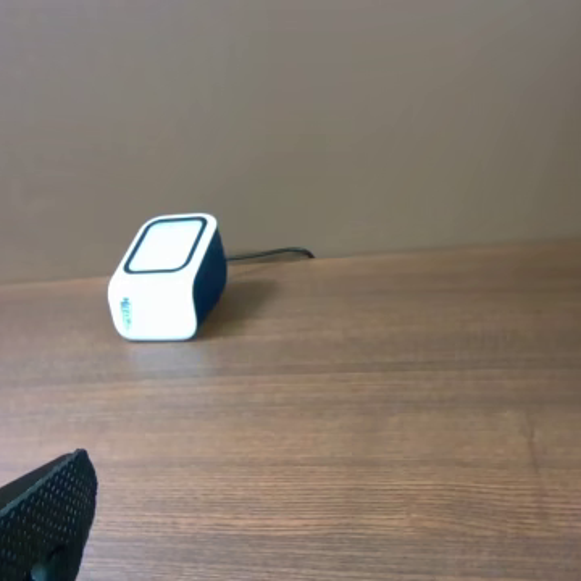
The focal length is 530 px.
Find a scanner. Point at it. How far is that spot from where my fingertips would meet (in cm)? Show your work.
Where the fingertips would meet: pixel (346, 480), depth ≈ 9.5 cm
Scanner: pixel (167, 276), depth ≈ 48.5 cm
Forward = object depth - fingertip depth = 48.5 - 9.5 = 39.0 cm
Right of the fingertips ≈ -16.7 cm
Down from the fingertips ≈ -4.6 cm
Straight-line distance = sqrt(forward^2 + right^2 + down^2) = sqrt(39.0^2 + (-16.7)^2 + (-4.6)^2) = 42.7 cm
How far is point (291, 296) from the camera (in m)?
0.548
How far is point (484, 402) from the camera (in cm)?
36.7
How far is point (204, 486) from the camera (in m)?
0.332
